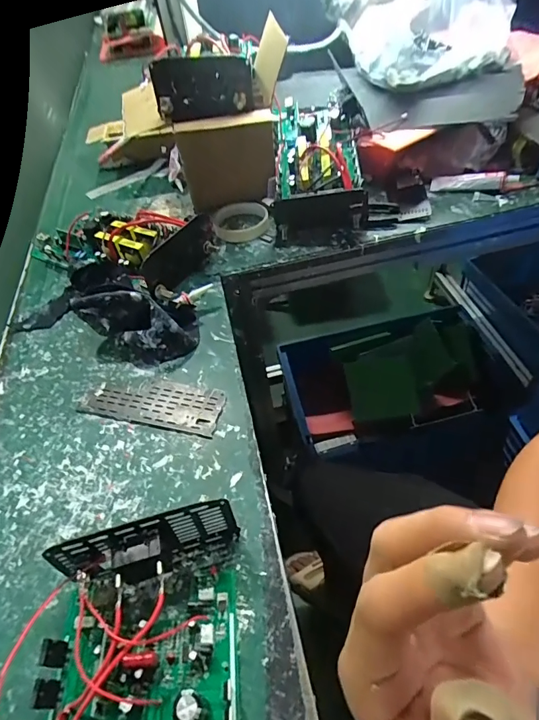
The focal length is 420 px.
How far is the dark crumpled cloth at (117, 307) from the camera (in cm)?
51.9
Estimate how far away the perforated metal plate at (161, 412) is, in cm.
44.7
